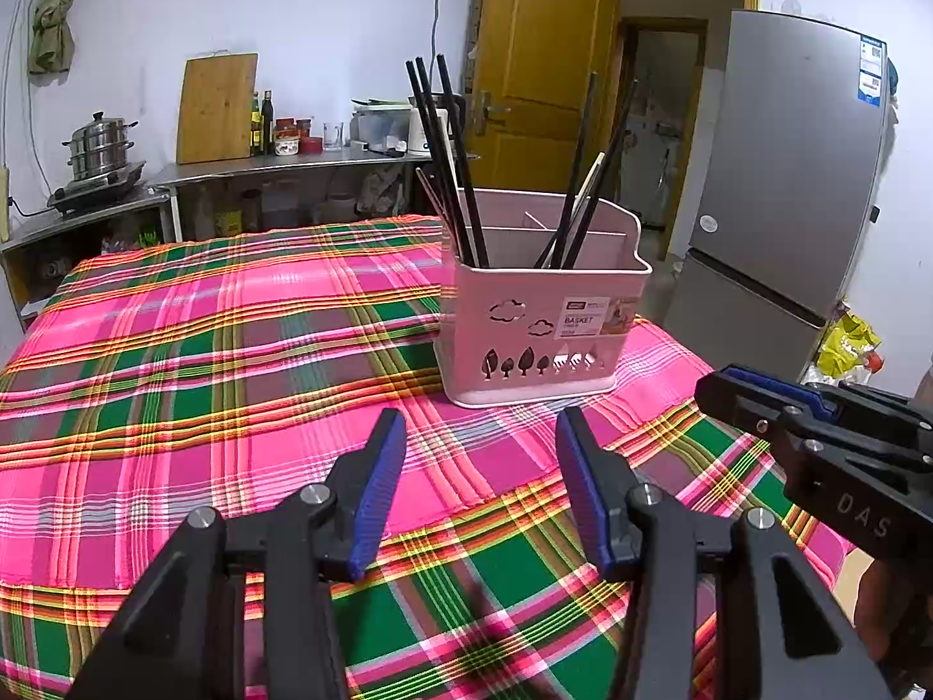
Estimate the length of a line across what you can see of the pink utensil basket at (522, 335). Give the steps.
Real size ≈ 17.2 cm
Edge pixels: (536, 401), (550, 193)
Size in pixels = sqrt((550 - 536)^2 + (401 - 193)^2) = 208 px
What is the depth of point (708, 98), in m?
2.19
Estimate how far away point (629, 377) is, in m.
0.33
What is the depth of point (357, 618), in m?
0.14
